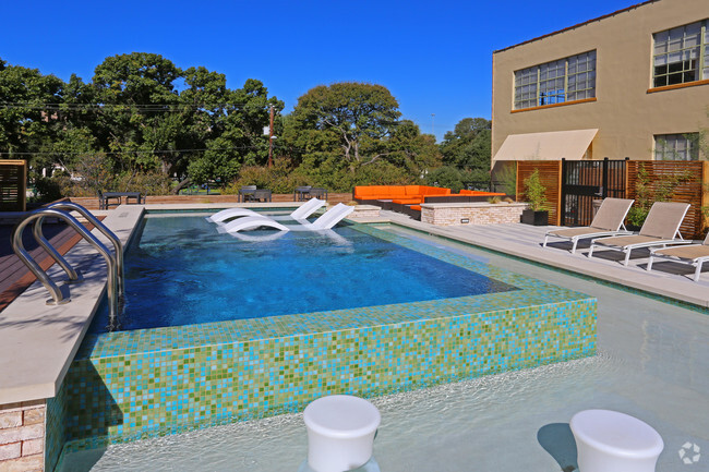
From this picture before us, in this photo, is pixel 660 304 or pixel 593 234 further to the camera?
pixel 593 234

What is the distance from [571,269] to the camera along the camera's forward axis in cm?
830

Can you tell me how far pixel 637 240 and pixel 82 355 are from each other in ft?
28.0

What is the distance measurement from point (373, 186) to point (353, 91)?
81.1 feet

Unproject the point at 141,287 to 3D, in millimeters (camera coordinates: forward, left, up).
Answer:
(7016, 2774, -667)

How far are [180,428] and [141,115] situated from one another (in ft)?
125

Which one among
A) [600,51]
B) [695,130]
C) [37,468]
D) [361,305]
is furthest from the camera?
[600,51]

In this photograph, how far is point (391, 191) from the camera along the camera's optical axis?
21.6 meters

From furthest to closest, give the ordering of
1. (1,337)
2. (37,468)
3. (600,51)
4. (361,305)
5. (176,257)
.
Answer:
1. (600,51)
2. (176,257)
3. (361,305)
4. (1,337)
5. (37,468)

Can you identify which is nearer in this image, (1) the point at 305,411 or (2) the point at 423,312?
(1) the point at 305,411

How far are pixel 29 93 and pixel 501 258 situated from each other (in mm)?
35995

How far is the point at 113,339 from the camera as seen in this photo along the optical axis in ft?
12.6

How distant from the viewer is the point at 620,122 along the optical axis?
64.2 feet

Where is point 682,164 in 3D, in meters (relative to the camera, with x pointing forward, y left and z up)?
(11.41, -6.94, 1.52)

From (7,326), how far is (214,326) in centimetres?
138

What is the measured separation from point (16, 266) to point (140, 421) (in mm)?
4038

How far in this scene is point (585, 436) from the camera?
2719mm

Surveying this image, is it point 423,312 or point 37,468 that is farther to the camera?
point 423,312

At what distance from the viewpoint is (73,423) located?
348 centimetres

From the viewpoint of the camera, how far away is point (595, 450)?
8.71ft

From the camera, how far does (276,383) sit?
3.96m

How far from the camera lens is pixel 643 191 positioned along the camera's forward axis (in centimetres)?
1235

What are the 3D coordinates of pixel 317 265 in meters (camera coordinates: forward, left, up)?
(8.51, 0.58, -0.46)
